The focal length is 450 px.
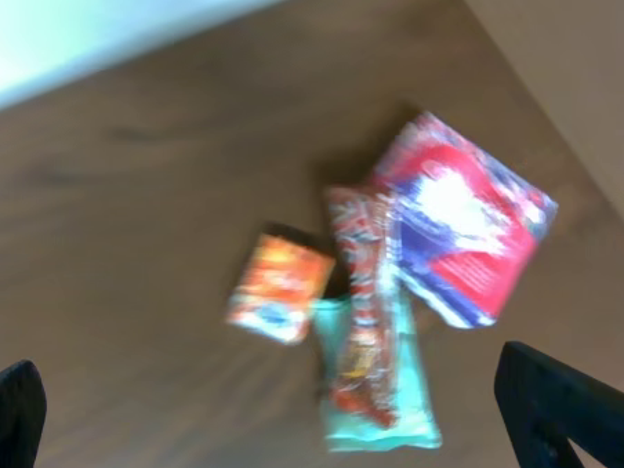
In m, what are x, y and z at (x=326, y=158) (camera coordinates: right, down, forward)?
(0.012, -0.072, 0.426)

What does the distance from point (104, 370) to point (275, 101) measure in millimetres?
286

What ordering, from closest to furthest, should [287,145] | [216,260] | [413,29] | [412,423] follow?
[412,423] < [216,260] < [287,145] < [413,29]

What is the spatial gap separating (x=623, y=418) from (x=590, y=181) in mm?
463

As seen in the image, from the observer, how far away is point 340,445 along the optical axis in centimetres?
35.4

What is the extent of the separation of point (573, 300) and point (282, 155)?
0.963 ft

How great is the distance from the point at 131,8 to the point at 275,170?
0.188m

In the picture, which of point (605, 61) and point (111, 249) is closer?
point (111, 249)

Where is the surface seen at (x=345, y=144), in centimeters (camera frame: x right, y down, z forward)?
(3.1, -8.6, 43.3)

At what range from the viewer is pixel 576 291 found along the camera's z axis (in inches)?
17.07

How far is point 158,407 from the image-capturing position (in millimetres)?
345

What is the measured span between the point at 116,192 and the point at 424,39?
34.9 cm

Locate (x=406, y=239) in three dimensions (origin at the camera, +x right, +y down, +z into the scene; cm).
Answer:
(7.2, 0.4, 36.0)

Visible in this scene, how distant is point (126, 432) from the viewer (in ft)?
1.105

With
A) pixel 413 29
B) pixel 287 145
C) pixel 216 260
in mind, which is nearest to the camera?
pixel 216 260

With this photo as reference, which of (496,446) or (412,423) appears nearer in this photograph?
(412,423)

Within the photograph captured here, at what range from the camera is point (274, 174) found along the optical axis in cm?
41.2

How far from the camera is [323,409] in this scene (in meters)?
0.369

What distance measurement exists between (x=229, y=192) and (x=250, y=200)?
0.066 ft

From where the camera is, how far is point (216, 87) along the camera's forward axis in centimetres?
42.4

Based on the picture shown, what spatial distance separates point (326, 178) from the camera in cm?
42.1

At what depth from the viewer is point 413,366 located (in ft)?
1.183

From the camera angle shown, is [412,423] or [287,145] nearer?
[412,423]
